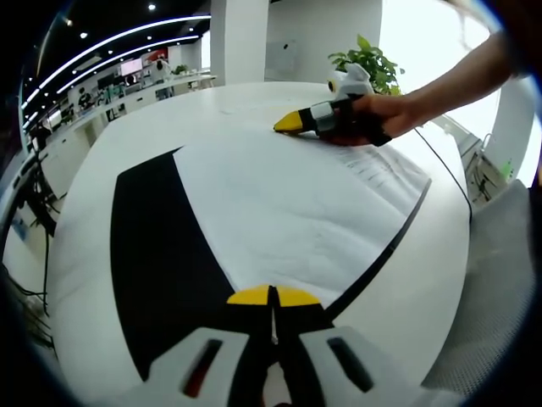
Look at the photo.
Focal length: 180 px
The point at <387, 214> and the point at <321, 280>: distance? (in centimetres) 11.3 cm
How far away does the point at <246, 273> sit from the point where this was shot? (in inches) 5.0 in
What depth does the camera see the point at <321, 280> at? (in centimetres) 12.4 cm
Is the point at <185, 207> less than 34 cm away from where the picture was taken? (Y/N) Y
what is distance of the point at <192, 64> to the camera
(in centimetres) 429.6 cm
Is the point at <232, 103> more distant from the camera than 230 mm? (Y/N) Y
